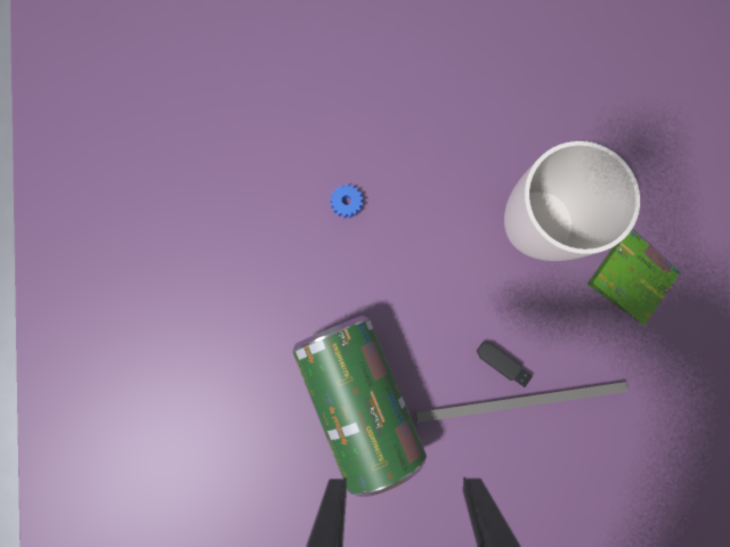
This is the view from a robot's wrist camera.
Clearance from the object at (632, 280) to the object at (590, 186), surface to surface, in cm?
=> 3.1cm
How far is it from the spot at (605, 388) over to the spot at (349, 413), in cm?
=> 22.2cm
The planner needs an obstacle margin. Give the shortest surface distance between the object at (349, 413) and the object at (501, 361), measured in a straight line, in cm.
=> 7.7cm
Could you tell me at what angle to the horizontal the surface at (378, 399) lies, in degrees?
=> 28°
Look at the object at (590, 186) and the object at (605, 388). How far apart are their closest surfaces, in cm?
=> 11.0cm
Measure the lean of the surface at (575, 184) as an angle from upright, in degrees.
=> 9°
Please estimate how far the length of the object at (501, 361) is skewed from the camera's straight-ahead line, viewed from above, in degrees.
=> 58°
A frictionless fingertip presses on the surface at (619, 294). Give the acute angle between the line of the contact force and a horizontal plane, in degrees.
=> 79°
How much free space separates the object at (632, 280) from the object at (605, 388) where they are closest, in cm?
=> 5.2cm
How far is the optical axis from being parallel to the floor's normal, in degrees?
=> 7°
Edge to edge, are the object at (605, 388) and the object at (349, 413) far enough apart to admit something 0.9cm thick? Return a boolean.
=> True
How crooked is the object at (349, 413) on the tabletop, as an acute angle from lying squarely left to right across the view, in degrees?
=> 67°
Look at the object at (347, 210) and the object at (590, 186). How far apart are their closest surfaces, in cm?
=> 12.1cm
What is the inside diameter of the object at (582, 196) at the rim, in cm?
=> 7.6cm
